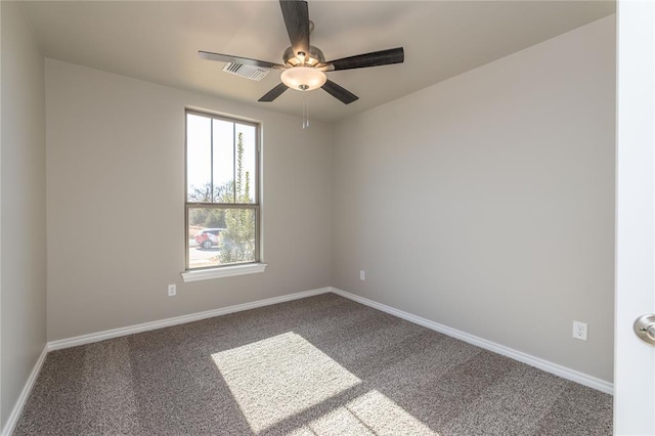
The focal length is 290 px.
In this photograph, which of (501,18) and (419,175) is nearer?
(501,18)

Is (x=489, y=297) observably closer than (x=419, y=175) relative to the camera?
Yes

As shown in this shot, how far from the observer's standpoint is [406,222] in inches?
131

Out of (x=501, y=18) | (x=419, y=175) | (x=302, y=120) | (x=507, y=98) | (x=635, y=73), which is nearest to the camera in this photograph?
(x=635, y=73)

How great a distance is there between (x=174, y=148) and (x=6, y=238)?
1.73 metres

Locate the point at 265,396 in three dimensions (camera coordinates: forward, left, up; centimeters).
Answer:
(195, 41, -119)

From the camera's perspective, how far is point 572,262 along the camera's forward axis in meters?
2.15

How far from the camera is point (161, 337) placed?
2824 mm

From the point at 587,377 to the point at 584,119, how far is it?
1826 mm

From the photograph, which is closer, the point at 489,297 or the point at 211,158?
the point at 489,297

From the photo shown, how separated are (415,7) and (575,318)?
2.46 metres

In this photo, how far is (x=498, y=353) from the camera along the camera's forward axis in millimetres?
2518

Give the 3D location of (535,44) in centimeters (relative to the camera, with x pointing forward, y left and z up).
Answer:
(229, -163, 135)

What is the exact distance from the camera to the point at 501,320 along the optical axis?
2.53m

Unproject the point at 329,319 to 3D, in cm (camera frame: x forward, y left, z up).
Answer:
(329, -2, -115)

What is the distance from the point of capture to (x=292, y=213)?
13.2ft

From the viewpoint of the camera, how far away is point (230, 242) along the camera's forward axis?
143 inches

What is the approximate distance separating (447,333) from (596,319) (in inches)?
46.4

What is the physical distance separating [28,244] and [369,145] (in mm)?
3319

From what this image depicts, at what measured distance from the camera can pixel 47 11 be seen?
197 cm

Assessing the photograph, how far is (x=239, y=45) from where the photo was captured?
2348mm

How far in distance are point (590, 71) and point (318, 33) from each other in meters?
1.94

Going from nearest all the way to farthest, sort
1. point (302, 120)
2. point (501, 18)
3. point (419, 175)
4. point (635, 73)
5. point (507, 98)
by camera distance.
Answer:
point (635, 73), point (501, 18), point (507, 98), point (419, 175), point (302, 120)
